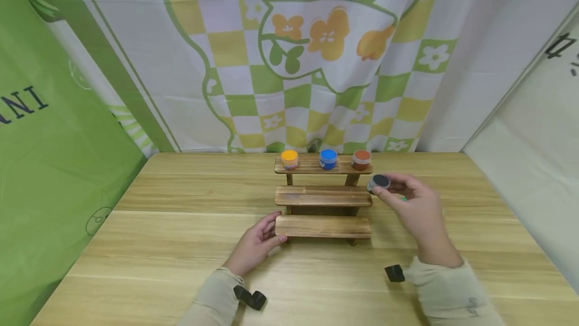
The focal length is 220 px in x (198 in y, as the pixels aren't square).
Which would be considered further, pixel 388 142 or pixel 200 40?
pixel 388 142

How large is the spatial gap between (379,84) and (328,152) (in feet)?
0.79

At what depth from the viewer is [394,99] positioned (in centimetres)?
54.6

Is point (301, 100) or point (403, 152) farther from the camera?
point (403, 152)

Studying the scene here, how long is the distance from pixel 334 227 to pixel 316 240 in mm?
67

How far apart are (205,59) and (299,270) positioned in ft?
1.74

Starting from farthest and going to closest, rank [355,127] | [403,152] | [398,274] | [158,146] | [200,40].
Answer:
[158,146], [403,152], [355,127], [200,40], [398,274]

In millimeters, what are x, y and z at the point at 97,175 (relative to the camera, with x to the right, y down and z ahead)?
(-490, 36, 568)

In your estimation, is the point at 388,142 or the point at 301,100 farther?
the point at 388,142

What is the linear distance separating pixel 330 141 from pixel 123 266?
24.03 inches

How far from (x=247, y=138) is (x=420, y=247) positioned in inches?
19.62

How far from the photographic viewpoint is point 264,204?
574 mm

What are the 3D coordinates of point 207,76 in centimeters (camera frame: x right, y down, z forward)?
(-17.9, -21.7, 49.7)

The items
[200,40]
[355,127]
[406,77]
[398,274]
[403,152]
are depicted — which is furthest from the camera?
[403,152]

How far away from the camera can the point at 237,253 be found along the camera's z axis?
0.42 metres

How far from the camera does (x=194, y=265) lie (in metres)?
0.47

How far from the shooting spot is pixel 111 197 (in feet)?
1.99

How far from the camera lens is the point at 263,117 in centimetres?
58.2

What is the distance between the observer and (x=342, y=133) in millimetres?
625

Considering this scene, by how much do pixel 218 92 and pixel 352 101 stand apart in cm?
32.0

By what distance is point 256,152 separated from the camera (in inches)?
28.43

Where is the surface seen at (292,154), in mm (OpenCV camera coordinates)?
(13, -19, 438)

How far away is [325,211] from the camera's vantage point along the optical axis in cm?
47.8
